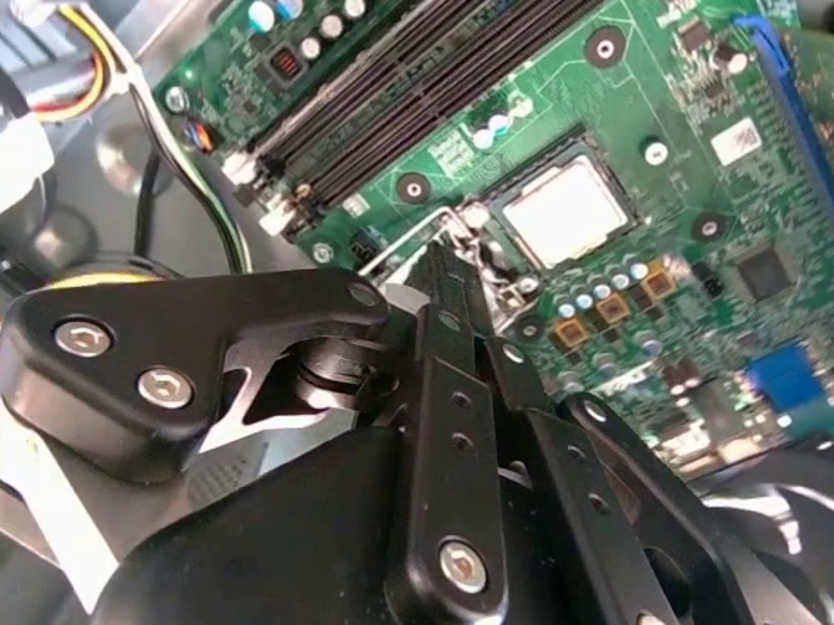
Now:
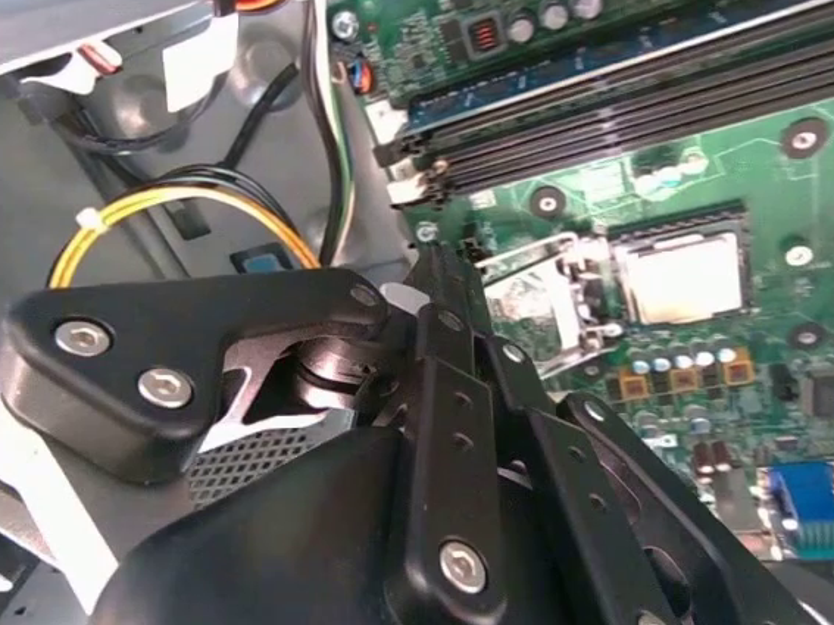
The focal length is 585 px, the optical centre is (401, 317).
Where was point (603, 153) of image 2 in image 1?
[434, 125]
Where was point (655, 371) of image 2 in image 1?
[583, 310]
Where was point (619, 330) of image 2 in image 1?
[534, 282]
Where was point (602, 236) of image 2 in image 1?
[475, 200]
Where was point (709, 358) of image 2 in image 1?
[624, 279]
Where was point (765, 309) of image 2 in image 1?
[656, 215]
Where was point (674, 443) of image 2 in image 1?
[642, 376]
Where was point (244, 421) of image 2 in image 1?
on the gripper
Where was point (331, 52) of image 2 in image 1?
[171, 125]
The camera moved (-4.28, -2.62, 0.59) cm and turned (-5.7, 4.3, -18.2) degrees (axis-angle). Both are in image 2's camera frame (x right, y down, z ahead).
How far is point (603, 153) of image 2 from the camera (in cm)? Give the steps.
Match in image 1: (434, 125)
Lens distortion: small
With the camera's turn undone = (434, 125) rotated by (5.7, -4.3, 18.2) degrees = (461, 74)
Disparity in x = 461 − 603 = -142 px
Pixels from centre = 461 − 401 = 60 px
Depth = (focal length × move right − pixels from centre × move ahead) ÷ disparity = (585 × (-4.28) − 60 × 0.59) ÷ (-142) = (-2503.8 − 35.4) ÷ (-142) = -2539.2 ÷ (-142) = 17.9 cm
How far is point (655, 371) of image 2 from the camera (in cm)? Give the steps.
Match in image 1: (583, 310)
Lens distortion: small
With the camera's turn undone = (583, 310) rotated by (5.7, -4.3, 18.2) degrees = (539, 303)
Disparity in x = 539 − 655 = -116 px
Pixels from centre = 539 − 401 = 138 px
Depth = (focal length × move right − pixels from centre × move ahead) ÷ disparity = (585 × (-4.28) − 138 × 0.59) ÷ (-116) = (-2503.8 − 81.42) ÷ (-116) = -2585.22 ÷ (-116) = 22.3 cm
